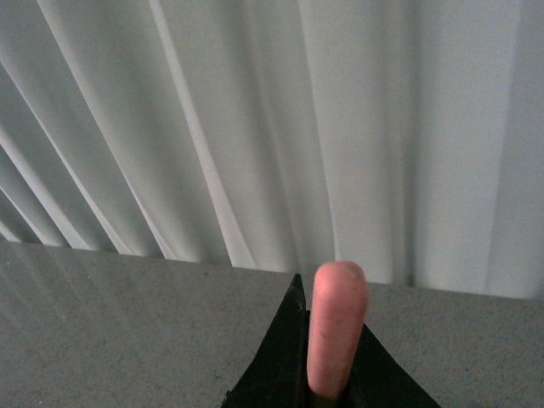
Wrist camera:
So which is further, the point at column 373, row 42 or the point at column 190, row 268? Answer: the point at column 190, row 268
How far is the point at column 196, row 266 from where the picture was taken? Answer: ~0.638 m
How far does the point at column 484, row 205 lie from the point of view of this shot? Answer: ~0.371 m
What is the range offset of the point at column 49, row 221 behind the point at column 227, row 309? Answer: ~0.224 m
